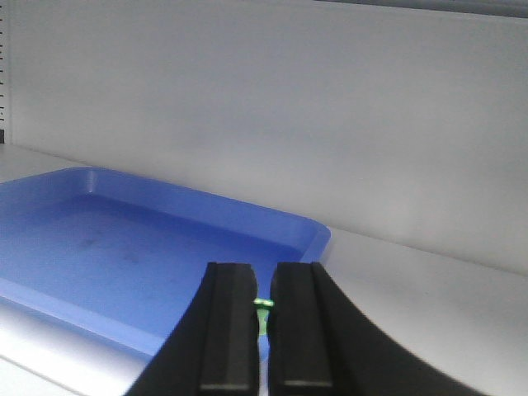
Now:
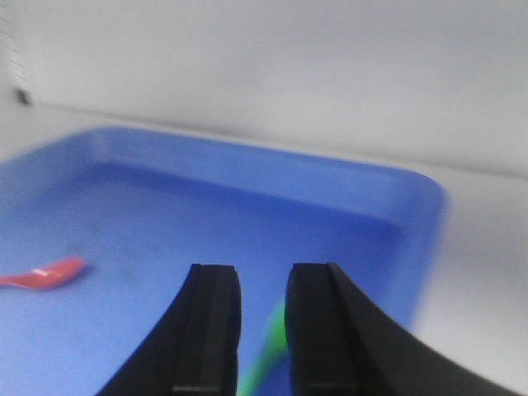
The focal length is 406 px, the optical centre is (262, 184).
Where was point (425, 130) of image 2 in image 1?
[323, 202]
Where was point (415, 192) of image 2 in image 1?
[312, 230]
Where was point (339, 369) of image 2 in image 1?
on the gripper
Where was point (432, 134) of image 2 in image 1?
[327, 205]
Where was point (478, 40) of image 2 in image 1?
[355, 150]
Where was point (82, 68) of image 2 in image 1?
[73, 124]
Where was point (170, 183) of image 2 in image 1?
[146, 213]
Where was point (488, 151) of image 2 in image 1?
[360, 220]
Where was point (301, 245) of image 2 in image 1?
[239, 255]
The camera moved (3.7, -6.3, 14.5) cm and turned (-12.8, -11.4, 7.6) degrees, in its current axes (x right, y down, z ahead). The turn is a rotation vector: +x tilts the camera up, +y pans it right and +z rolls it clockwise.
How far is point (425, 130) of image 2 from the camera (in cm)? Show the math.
In image 1: (323, 202)
Lens distortion: small
Corrected for the turn = (323, 202) rotated by (12.8, 11.4, -7.6) degrees = (407, 94)
Parallax in y = 94 - 130 = -36 px
Pixels from centre = 94 - 184 = -90 px
Depth = (focal length * move down - pixels from centre * move ahead) / parallax = (406 * (-6.3) - (-90) * 14.5) / (-36) = (-2557.8 - (-1305)) / (-36) = -1252.8 / (-36) = 34.8 cm
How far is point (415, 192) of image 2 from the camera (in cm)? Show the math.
In image 1: (312, 230)
Lens distortion: small
Corrected for the turn = (312, 230) rotated by (12.8, 11.4, -7.6) degrees = (397, 126)
Parallax in y = 126 - 192 = -66 px
Pixels from centre = 126 - 184 = -58 px
Depth = (focal length * move down - pixels from centre * move ahead) / parallax = (406 * (-6.3) - (-58) * 14.5) / (-66) = (-2557.8 - (-841)) / (-66) = -1716.8 / (-66) = 26.0 cm
